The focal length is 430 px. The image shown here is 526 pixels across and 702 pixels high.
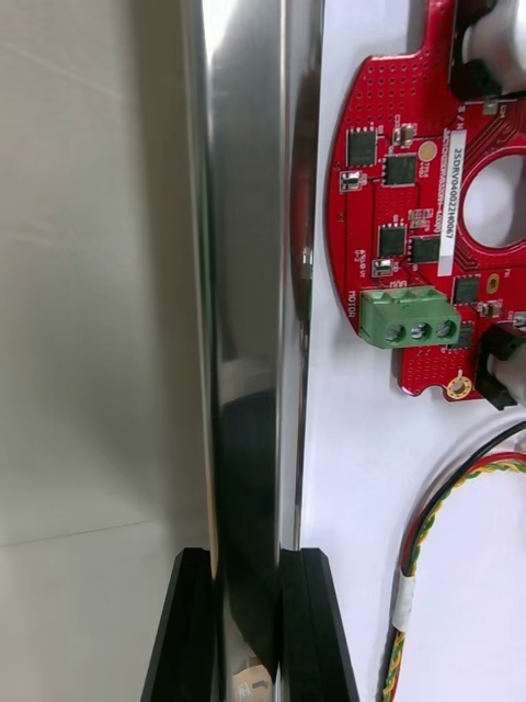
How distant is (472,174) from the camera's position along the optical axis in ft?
0.309

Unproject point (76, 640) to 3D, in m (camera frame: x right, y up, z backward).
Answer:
(-0.048, -0.078, -0.116)

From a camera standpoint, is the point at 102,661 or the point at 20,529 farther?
the point at 102,661

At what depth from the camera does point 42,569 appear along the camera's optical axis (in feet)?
0.346

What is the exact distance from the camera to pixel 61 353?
88 millimetres

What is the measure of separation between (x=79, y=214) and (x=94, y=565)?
0.278 ft

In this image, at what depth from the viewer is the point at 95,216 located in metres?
0.080

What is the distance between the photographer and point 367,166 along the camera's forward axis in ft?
0.294

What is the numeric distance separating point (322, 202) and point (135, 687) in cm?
14.5

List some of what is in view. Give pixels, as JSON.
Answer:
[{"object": "metal tray", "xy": [247, 273]}, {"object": "red circuit board", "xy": [422, 221]}]

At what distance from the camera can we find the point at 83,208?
7.9 centimetres

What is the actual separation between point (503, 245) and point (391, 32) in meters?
0.052

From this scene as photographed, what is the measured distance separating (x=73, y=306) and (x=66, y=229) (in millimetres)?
15

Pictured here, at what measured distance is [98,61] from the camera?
7.1 cm

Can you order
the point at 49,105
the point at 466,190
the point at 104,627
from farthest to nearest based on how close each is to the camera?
the point at 104,627 > the point at 466,190 > the point at 49,105

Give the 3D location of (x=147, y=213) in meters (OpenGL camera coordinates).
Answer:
(-0.020, 0.026, -0.082)

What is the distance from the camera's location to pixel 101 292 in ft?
0.279

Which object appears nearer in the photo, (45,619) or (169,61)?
(169,61)
